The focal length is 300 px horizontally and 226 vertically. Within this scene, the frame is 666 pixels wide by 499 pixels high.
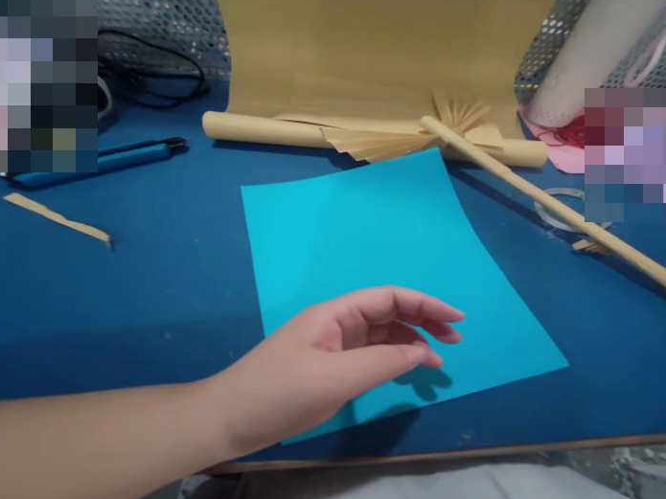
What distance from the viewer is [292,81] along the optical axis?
0.424 metres

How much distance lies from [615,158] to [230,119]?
0.441 meters

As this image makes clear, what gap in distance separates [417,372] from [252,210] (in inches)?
9.51

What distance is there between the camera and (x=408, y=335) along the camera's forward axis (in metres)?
0.173

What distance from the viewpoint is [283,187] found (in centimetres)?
32.4

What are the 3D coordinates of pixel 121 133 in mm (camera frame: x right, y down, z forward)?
(-234, -170, 408)

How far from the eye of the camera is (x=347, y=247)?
0.263m

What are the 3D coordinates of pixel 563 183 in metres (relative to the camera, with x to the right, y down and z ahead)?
(0.284, -0.108, 0.344)

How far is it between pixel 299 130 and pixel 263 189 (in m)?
0.105

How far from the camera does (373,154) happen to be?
334mm

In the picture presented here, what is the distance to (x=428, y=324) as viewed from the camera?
0.165 meters

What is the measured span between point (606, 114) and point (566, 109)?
0.283 ft

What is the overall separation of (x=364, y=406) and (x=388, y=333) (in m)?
0.067

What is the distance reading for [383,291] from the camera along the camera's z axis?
0.155 m

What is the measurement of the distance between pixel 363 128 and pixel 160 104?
272 millimetres

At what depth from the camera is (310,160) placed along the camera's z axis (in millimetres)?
368

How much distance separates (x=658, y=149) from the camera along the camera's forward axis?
11.87 inches

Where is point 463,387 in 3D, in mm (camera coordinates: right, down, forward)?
(89, 127, 183)
